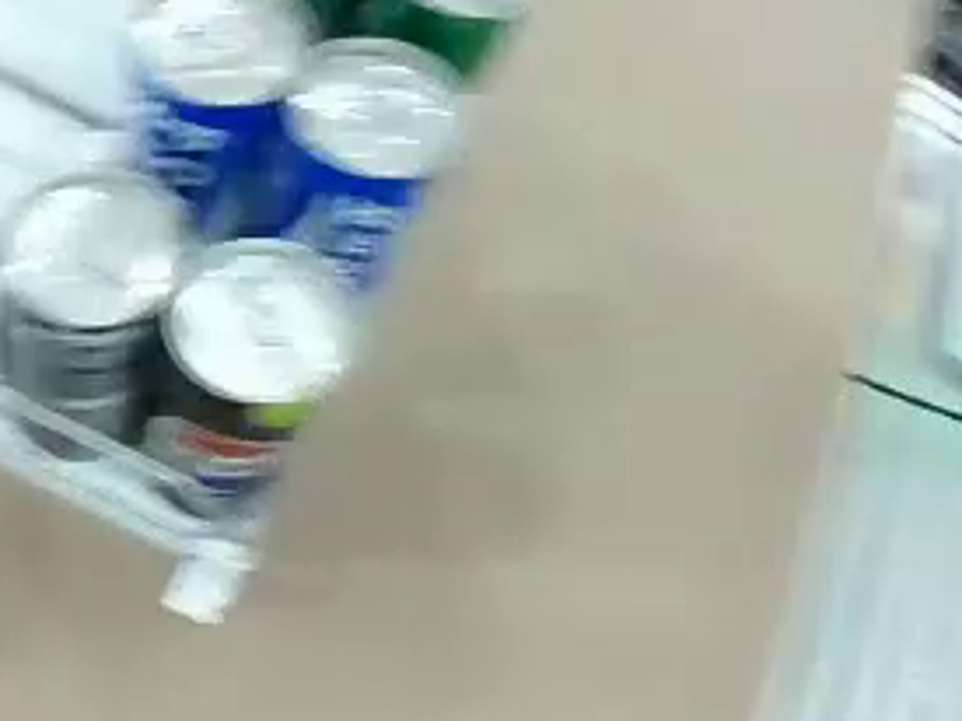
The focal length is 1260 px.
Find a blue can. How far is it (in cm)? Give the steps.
Position in the image: (222, 43)
Edges: (133, 81), (278, 122)
Size in pixels = sqrt((278 - 133)^2 + (122 - 81)^2) = 151 px
Real size ≈ 4.5 cm
Depth = focal length * real size / size in pixels = 1260 * 4.5 / 151 = 37.5 cm
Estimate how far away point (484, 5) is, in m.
0.401
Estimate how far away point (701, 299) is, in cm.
55.7
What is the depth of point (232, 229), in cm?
42.5
